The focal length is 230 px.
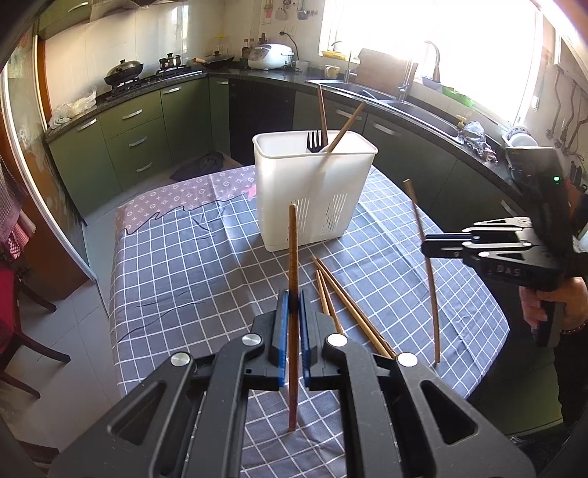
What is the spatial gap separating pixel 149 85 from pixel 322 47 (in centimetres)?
123.2

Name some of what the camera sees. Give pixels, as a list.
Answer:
- dark chopstick (292,250)

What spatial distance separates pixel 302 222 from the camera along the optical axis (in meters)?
0.298

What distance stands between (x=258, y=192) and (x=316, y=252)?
0.127m

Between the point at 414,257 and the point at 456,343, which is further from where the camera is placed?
the point at 414,257

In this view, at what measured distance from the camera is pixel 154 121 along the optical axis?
4.003ft

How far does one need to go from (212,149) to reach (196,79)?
685 mm

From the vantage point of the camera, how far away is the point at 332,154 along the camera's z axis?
0.745 feet

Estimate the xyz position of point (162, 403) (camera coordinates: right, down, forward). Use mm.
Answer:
(-38, 47, 45)

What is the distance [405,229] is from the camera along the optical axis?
39.3 centimetres

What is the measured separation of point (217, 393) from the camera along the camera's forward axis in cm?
5.3

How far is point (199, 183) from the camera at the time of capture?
0.429 metres

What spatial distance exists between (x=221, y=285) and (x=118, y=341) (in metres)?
0.172

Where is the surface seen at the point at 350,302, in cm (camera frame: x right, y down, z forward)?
(7.6, 8.2, 28.5)

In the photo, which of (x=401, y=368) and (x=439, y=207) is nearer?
(x=401, y=368)

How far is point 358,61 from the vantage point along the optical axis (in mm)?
1073

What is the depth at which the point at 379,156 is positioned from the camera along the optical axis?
2.828 ft

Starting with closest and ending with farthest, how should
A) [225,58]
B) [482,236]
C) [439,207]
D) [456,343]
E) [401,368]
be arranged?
[401,368] → [482,236] → [456,343] → [439,207] → [225,58]
